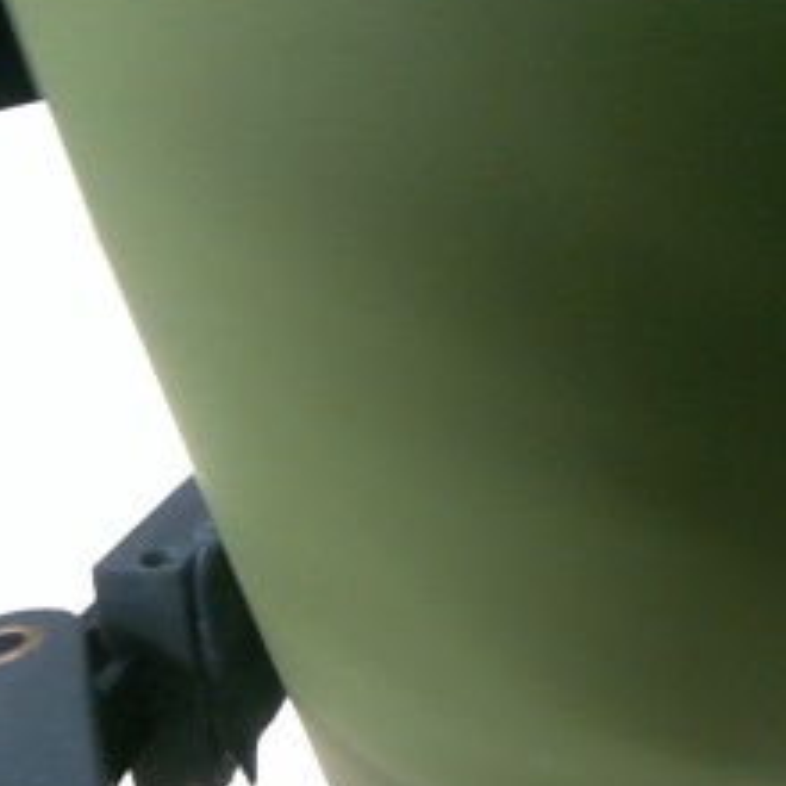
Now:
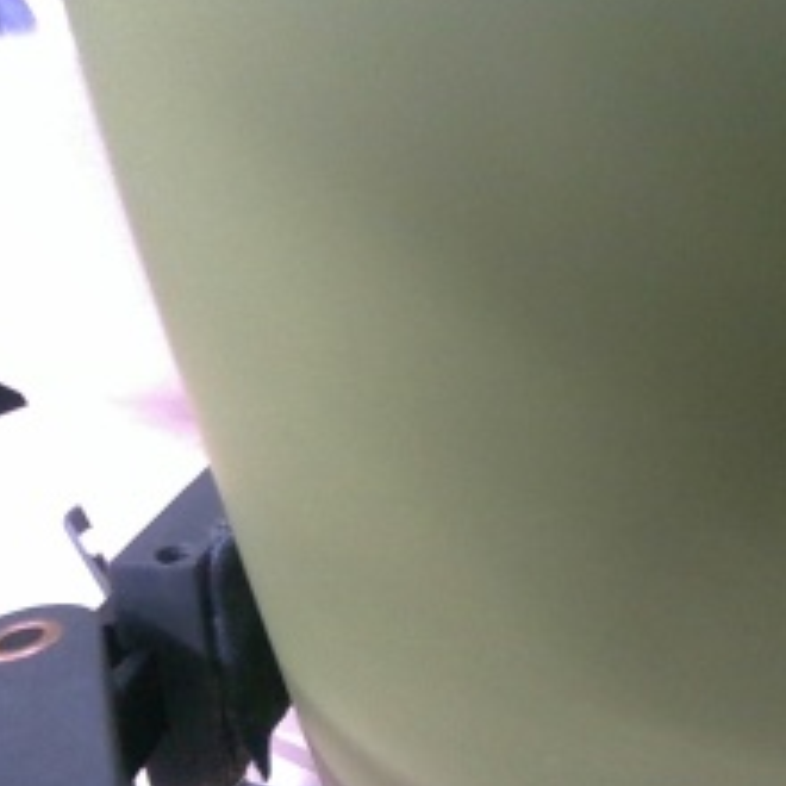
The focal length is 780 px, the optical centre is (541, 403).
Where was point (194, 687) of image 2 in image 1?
on the gripper
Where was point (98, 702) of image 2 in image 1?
on the gripper
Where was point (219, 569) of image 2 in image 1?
on the gripper
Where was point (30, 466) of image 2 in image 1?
out of view
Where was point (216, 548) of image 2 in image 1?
on the gripper
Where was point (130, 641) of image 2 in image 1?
on the gripper
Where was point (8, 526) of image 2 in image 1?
out of view
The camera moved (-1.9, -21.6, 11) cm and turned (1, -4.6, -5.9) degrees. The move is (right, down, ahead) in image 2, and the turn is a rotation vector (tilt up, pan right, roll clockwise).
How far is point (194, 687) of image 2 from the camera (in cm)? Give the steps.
Match in image 1: it moves with the camera, so can't triangulate
Depth by eye ≈ 7.0 cm
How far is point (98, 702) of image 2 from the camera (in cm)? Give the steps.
Match in image 1: it moves with the camera, so can't triangulate
Depth by eye ≈ 5.7 cm
